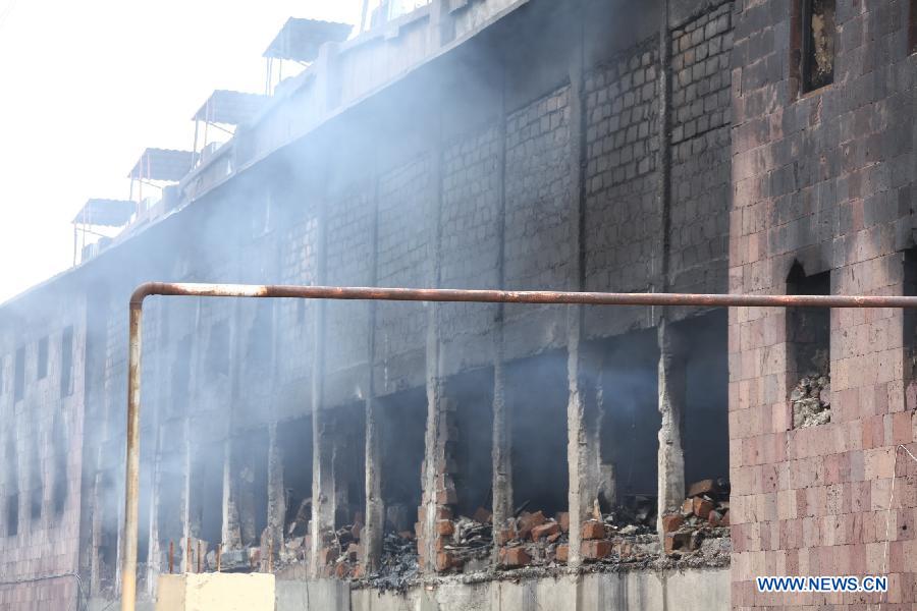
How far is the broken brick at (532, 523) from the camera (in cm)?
1967.2
